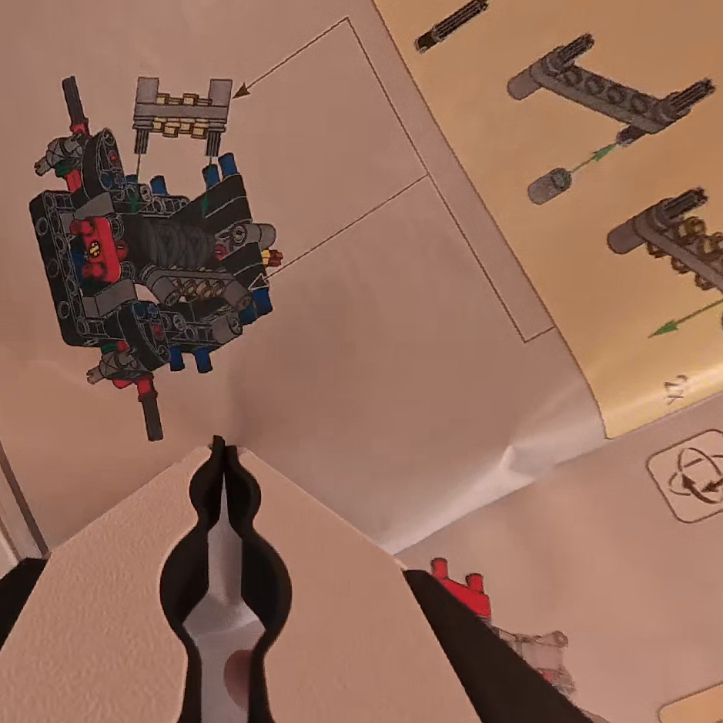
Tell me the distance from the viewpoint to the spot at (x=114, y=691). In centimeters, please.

I'd estimate 6.3 cm.

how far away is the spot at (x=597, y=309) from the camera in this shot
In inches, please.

Looks like 5.5 in.

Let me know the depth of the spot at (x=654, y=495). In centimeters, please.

Roughly 14.8 cm from the viewpoint.

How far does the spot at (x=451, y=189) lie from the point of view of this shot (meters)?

It's about 0.144 m away.

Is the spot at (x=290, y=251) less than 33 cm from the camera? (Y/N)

Y.

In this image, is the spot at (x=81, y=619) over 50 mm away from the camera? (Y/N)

Y.

